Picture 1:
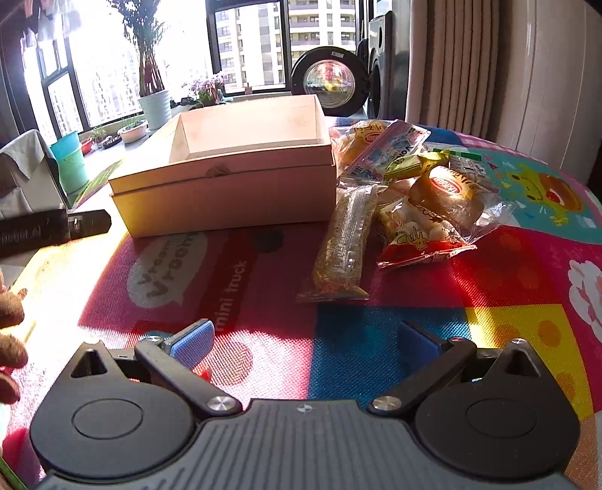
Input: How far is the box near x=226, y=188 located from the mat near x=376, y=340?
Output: 15.7 centimeters
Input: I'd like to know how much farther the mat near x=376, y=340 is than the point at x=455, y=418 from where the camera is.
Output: 11.0 centimeters
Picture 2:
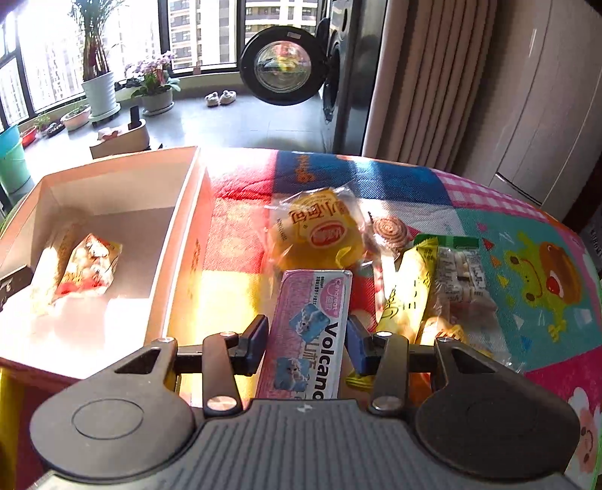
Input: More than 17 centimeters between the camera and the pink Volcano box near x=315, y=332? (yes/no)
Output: no
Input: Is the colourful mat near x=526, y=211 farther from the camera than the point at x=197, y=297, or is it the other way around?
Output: the colourful mat near x=526, y=211
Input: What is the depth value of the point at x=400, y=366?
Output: 7.3 centimeters
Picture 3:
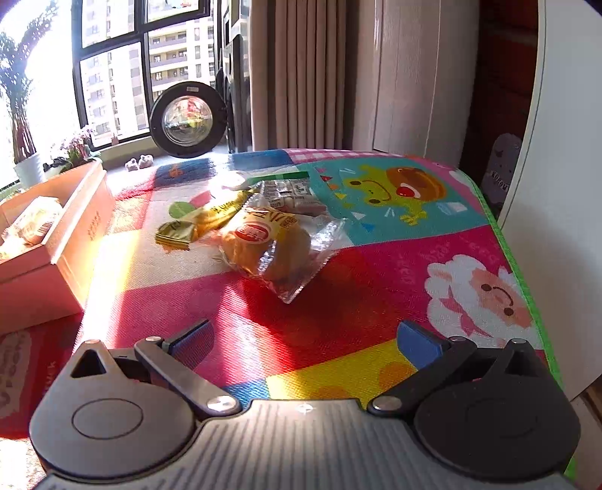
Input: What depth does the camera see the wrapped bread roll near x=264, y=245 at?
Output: 18.9 centimeters
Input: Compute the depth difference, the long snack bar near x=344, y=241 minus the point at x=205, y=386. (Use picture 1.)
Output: 12.1 centimeters
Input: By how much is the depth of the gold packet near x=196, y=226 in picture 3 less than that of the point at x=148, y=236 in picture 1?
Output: 4.2 centimeters
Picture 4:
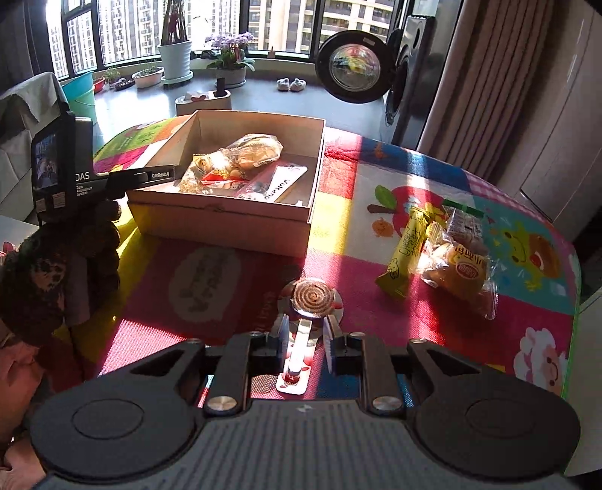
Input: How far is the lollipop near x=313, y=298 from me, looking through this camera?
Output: 24.8 centimeters
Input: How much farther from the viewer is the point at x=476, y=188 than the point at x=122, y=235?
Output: 13.0 centimeters
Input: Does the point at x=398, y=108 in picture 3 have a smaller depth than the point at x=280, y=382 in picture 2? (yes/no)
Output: no
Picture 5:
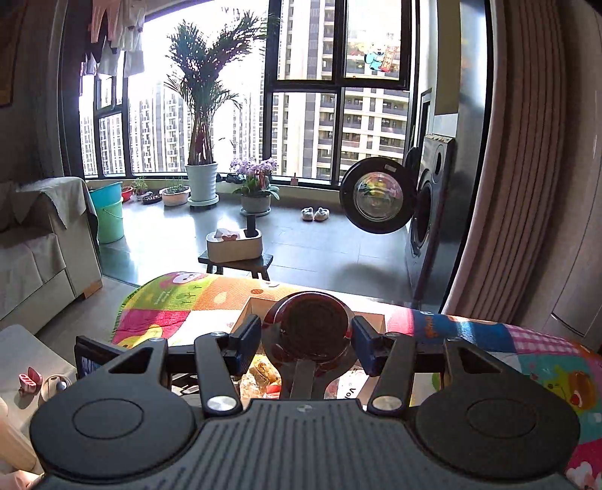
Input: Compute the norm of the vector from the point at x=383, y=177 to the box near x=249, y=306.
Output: 149.9 centimeters
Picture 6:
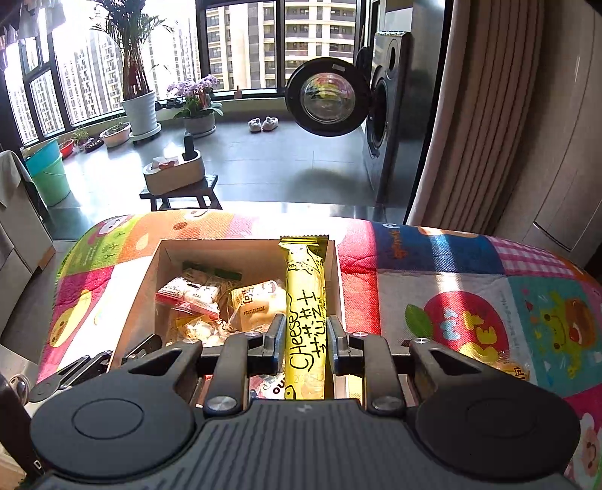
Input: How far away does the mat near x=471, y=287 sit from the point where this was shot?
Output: 32.4 centimeters
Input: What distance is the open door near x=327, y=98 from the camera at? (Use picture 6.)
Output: 147.0 centimeters
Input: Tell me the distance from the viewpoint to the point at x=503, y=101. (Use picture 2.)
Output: 47.9 centimeters
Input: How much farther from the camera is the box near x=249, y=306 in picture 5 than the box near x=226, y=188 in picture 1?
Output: 17.1 centimeters
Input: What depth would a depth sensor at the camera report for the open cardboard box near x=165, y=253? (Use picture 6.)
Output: 29.2 centimeters
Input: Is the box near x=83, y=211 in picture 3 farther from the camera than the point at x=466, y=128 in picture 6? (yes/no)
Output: no
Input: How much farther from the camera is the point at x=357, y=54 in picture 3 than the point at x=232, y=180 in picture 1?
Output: 44.4 centimeters
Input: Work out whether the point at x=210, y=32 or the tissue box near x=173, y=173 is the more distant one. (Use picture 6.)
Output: the point at x=210, y=32
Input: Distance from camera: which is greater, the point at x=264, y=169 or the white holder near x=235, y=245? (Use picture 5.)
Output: the point at x=264, y=169
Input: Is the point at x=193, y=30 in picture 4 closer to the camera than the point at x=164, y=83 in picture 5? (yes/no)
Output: yes
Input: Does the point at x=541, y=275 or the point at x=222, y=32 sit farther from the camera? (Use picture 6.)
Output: the point at x=222, y=32
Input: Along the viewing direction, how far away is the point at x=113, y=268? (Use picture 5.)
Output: 150.2 centimeters
